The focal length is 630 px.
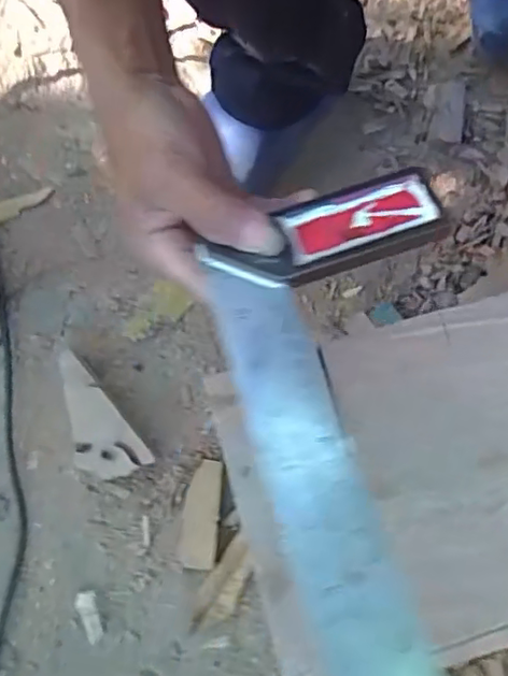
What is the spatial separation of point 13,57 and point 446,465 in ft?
1.970

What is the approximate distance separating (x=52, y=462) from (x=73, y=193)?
0.257 m

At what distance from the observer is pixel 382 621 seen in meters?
0.222

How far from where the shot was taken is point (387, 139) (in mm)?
641

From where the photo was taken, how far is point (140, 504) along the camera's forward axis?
0.569 meters

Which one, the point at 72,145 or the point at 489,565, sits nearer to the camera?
the point at 489,565

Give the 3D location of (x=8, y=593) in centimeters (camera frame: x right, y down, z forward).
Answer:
(-21.9, 22.8, 56.0)

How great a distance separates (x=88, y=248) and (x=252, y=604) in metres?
0.363

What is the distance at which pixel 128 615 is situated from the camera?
1.825 ft

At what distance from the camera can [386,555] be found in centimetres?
23.4

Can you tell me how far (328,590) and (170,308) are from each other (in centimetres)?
39.8

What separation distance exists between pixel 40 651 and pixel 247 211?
45.6 centimetres

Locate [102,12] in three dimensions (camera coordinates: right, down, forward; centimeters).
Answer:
(-7.7, -16.6, 32.8)

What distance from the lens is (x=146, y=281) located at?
598mm

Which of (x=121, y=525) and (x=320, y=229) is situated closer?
(x=320, y=229)

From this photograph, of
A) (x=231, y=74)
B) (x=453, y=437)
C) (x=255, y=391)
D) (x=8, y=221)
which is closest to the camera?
(x=255, y=391)

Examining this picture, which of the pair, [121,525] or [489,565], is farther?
[121,525]

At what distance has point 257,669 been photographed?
1.797 ft

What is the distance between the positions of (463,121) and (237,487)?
0.483 m

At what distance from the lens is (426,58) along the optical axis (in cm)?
65.7

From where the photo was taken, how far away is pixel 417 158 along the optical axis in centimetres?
64.4

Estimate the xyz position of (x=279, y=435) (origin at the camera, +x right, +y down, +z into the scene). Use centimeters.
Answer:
(1.1, 4.1, 26.5)

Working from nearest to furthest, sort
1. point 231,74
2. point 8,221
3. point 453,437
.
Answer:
point 453,437, point 231,74, point 8,221
